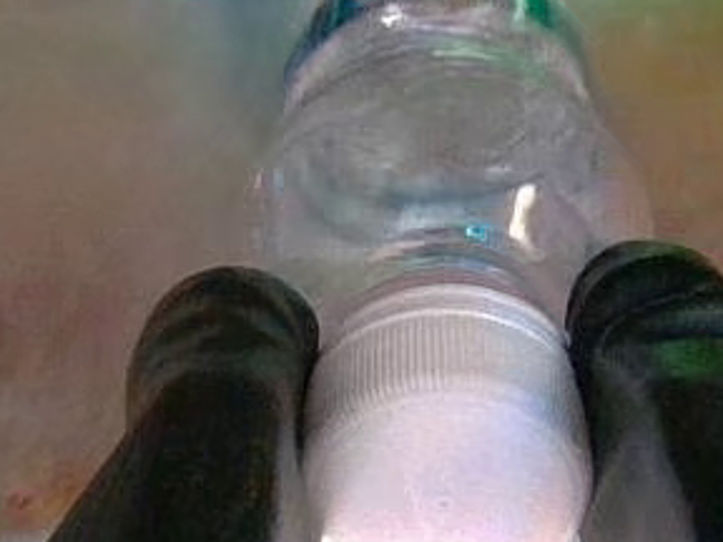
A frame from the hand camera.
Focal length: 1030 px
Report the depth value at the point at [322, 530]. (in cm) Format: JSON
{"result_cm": 9.2}
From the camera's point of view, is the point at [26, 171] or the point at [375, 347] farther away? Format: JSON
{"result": "point at [26, 171]"}
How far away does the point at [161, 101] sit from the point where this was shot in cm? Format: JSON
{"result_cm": 23.0}
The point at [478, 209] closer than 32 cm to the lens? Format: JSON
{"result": true}
